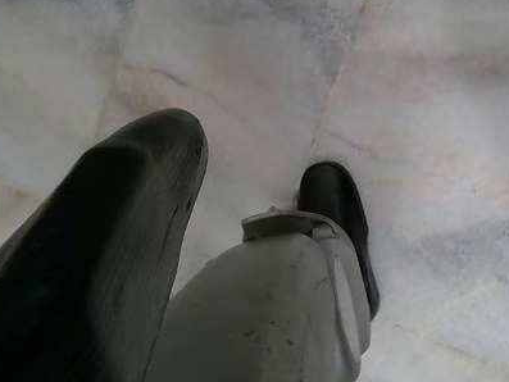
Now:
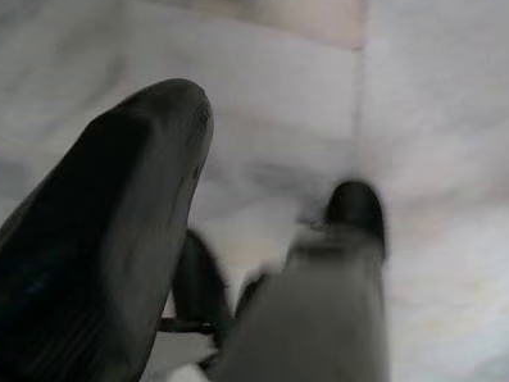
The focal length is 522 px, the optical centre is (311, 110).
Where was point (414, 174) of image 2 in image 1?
[422, 32]
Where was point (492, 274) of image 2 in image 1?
[468, 151]
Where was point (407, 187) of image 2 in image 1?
[410, 42]
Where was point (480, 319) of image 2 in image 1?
[441, 190]
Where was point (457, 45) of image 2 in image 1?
out of view
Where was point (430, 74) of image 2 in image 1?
out of view
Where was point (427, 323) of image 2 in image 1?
[389, 179]
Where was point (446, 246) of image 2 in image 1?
[431, 111]
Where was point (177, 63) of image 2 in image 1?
out of view
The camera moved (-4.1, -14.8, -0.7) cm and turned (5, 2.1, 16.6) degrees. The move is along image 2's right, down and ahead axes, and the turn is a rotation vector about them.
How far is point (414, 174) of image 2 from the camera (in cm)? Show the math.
Same point in image 1: (422, 32)
Lens distortion: small
Corrected for the turn = (422, 32) rotated by (-5, -2.1, -16.6) degrees = (381, 53)
Shift in y = 53 - 174 = -121 px
Pixels from centre = 53 - 110 = -57 px
Depth = (focal length * move down - pixels from centre * move ahead) / shift = (522 * (-14.8) - (-57) * (-0.7)) / (-121) = (-7725.6 - 39.9) / (-121) = -7765.5 / (-121) = 64.2 cm
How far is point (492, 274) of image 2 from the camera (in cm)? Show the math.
Same point in image 1: (468, 151)
Lens distortion: small
Corrected for the turn = (468, 151) rotated by (-5, -2.1, -16.6) degrees = (460, 152)
Shift in y = 152 - 274 = -122 px
Pixels from centre = 152 - 110 = 42 px
Depth = (focal length * move down - pixels from centre * move ahead) / shift = (522 * (-14.8) - 42 * (-0.7)) / (-122) = (-7725.6 - (-29.4)) / (-122) = -7696.2 / (-122) = 63.1 cm
